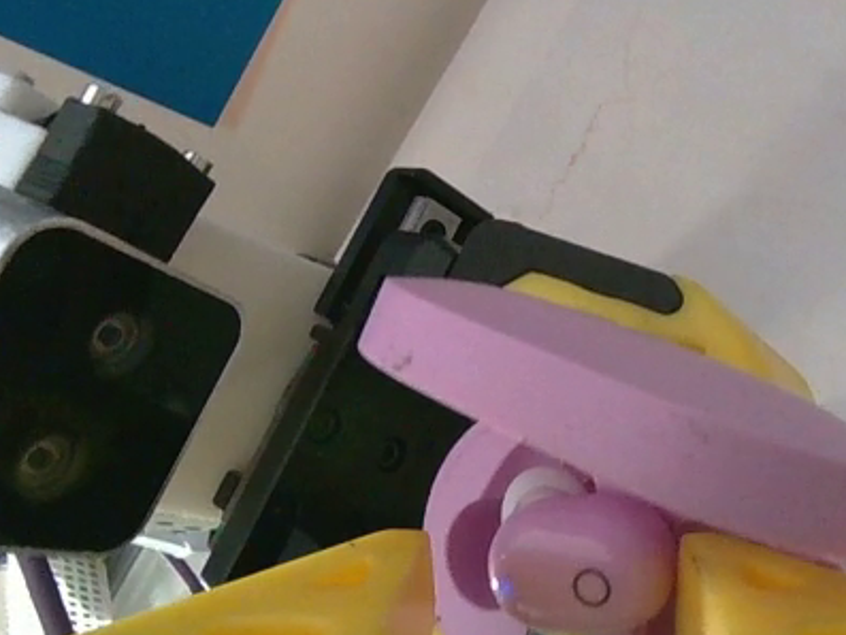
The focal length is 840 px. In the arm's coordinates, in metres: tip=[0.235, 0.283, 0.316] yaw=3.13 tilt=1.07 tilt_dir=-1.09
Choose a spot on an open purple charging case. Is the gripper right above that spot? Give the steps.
Open purple charging case: pixel (633, 427)
Where the gripper would land: (555, 570)
Offset right in the picture ≈ 0.021 m
Offset up in the picture ≈ 0.010 m
Picture right, in the arm's axes = (cos(yaw), sin(yaw)) = (cos(3.13), sin(3.13)) = (-1.000, 0.012)
Picture up, in the arm's axes = (-sin(yaw), cos(yaw)) = (-0.012, -1.000)
Move = offset right * picture right + offset up * picture up = 0.021 * (-1.000, 0.012) + 0.010 * (-0.012, -1.000) = (-0.021, -0.010) m
Target = tip + move = (0.235, 0.283) + (-0.021, -0.010) = (0.214, 0.273) m
Distance to move = sqrt((-0.021)^2 + (-0.010)^2) = 0.023 m
Lined up (within 0.02 m)? 0.023 >= 0.02, so no
